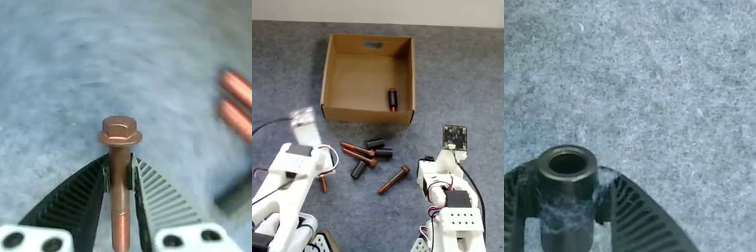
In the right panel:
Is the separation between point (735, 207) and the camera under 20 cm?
Yes
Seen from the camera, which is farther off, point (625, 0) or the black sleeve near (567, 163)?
Point (625, 0)
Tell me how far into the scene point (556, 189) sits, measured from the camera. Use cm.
Approx. 10 cm
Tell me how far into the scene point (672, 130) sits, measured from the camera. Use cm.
Approx. 15 cm
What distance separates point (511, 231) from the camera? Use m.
Approx. 0.09 m
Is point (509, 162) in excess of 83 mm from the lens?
Yes
